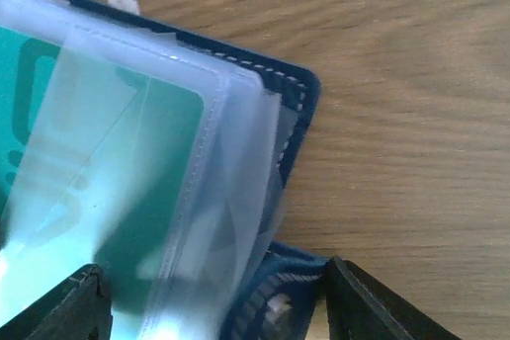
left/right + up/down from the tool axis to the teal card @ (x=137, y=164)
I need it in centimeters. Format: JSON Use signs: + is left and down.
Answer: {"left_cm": 1.7, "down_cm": -3.3}
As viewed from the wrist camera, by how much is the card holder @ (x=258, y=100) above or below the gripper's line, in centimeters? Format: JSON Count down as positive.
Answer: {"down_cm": -4.7}
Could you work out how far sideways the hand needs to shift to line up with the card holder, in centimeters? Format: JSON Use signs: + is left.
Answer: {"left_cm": -0.8}
